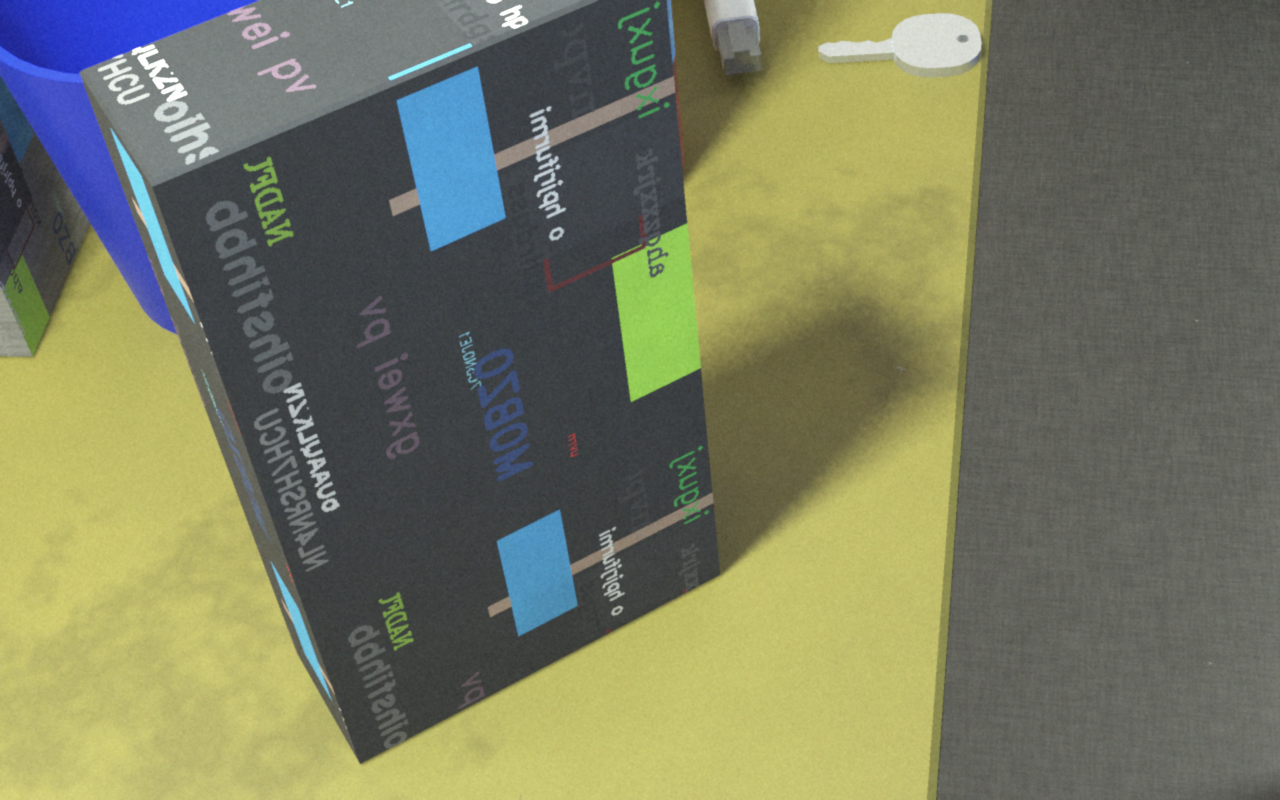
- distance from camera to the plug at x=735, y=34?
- It's 601 mm away.
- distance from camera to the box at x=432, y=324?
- It's 370 mm away.
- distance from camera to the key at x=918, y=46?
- It's 603 mm away.
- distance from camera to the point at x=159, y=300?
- It's 537 mm away.
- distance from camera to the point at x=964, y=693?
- It's 1319 mm away.
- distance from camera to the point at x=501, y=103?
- It's 345 mm away.
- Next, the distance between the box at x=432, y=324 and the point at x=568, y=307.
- That's roughly 31 mm.
